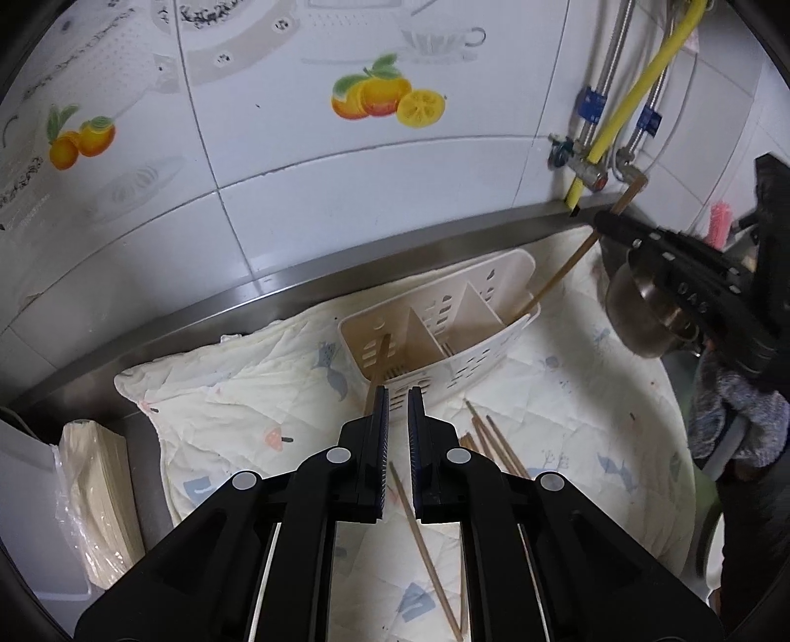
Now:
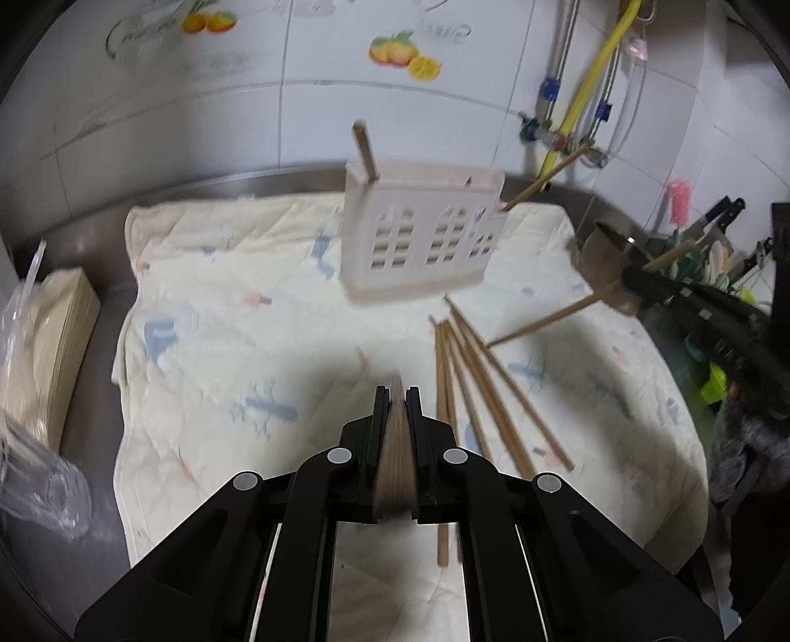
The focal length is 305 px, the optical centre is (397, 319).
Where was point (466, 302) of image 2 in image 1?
[488, 400]
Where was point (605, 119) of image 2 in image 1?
[651, 132]
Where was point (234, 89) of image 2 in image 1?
[160, 216]
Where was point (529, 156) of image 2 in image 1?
[557, 182]
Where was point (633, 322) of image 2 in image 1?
[655, 366]
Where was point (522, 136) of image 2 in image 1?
[550, 161]
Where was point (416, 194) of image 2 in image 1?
[433, 370]
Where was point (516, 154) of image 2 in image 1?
[542, 183]
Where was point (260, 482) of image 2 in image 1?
on the gripper
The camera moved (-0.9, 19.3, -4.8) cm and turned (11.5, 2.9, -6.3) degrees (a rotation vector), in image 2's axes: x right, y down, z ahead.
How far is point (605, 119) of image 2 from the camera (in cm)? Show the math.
Match in image 1: (651, 132)
Lens distortion: too large to triangulate
Depth ≈ 36.1 cm
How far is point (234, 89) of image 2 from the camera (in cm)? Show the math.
Match in image 1: (160, 216)
Lens distortion: too large to triangulate
Depth ≈ 23.4 cm
